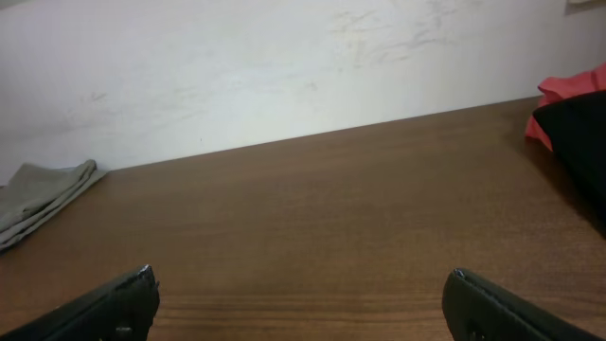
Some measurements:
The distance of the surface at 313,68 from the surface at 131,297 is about 0.55 m.
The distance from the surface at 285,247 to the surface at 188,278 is 0.12 m.
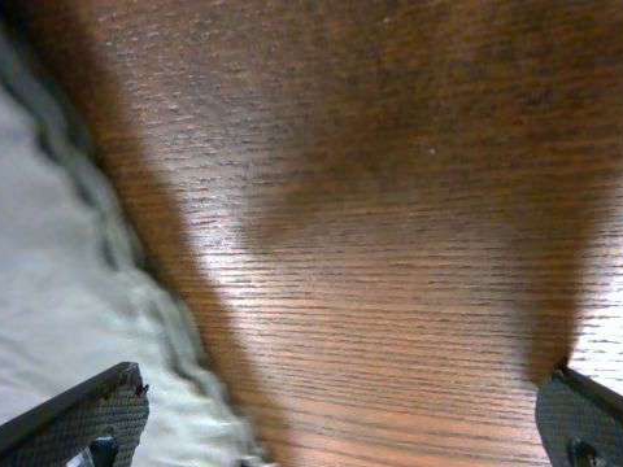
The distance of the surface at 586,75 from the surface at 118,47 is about 0.09 m.
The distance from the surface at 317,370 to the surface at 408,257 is 0.05 m.
